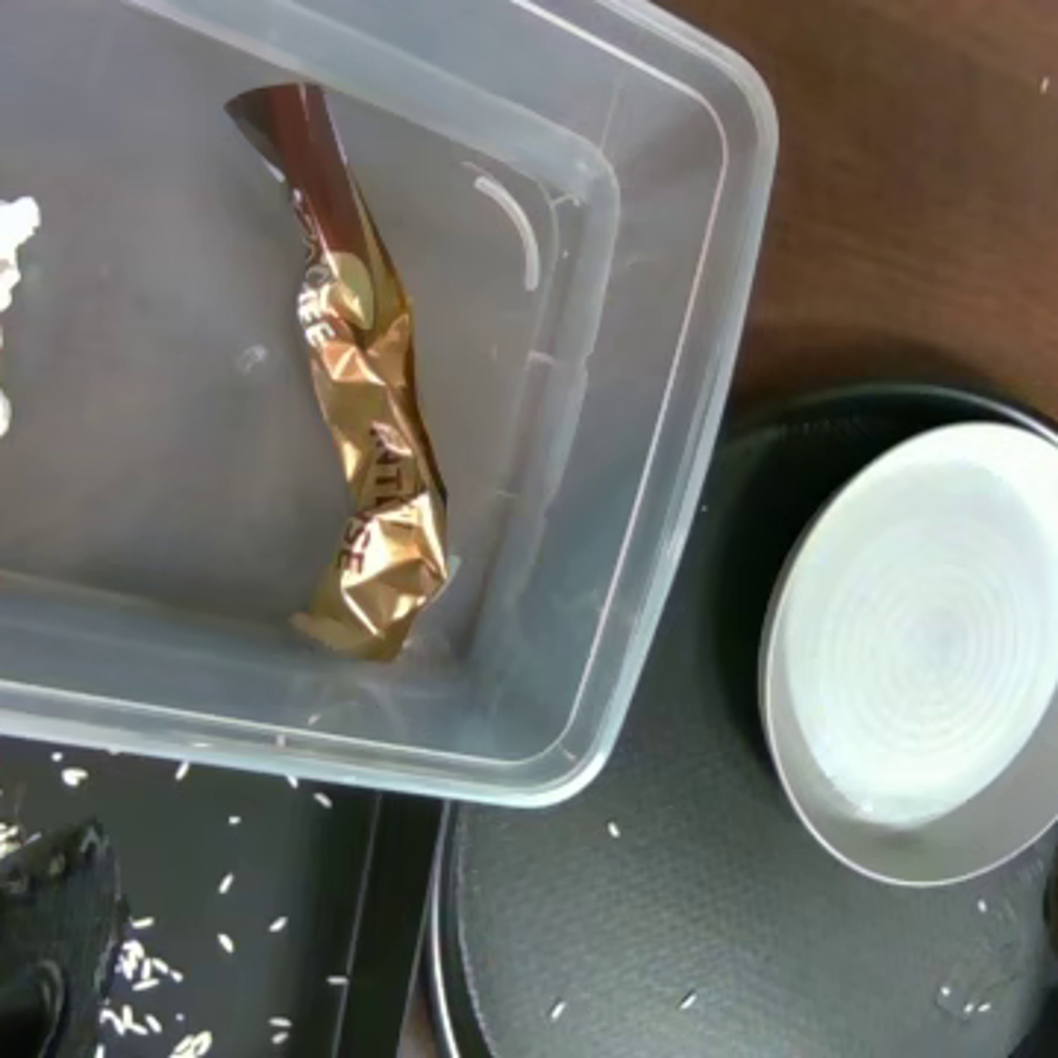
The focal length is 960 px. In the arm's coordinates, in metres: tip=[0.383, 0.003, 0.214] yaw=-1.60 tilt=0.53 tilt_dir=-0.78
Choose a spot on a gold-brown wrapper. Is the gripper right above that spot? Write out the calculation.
Gold-brown wrapper: at (386, 577)
Spot straight below the gripper: (338, 595)
Offset right in the image ≈ 0.013 m
Offset up in the image ≈ 0.005 m
Image right, in the arm's axes = (cos(yaw), sin(yaw)) = (cos(-1.60), sin(-1.60)) = (-0.029, -1.000)
Image up, in the arm's axes = (-sin(yaw), cos(yaw)) = (1.000, -0.029)
Move = offset right * image right + offset up * image up = 0.013 * (-0.029, -1.000) + 0.005 * (1.000, -0.029) = (0.005, -0.013) m
Goal = tip + move = (0.383, 0.003) + (0.005, -0.013) = (0.388, -0.010) m
Distance to move = sqrt(0.005^2 + (-0.013)^2) = 0.014 m
Lined up (within 0.02 m)? 0.014 < 0.02, so yes
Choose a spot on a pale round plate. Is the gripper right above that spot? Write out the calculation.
Pale round plate: at (947, 648)
Spot straight below the gripper: (338, 595)
Offset right in the image ≈ 0.251 m
Offset up in the image ≈ -0.037 m
Image right, in the arm's axes = (cos(yaw), sin(yaw)) = (cos(-1.60), sin(-1.60)) = (-0.029, -1.000)
Image up, in the arm's axes = (-sin(yaw), cos(yaw)) = (1.000, -0.029)
Move = offset right * image right + offset up * image up = 0.251 * (-0.029, -1.000) + (-0.037) * (1.000, -0.029) = (-0.044, -0.250) m
Goal = tip + move = (0.383, 0.003) + (-0.044, -0.250) = (0.339, -0.247) m
Distance to move = sqrt((-0.044)^2 + (-0.250)^2) = 0.254 m
Lined up (within 0.02 m)? 0.254 >= 0.02, so no
